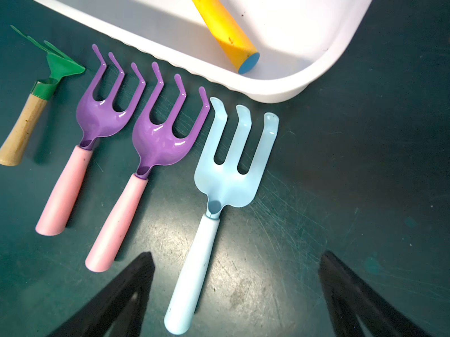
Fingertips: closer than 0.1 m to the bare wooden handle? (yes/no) No
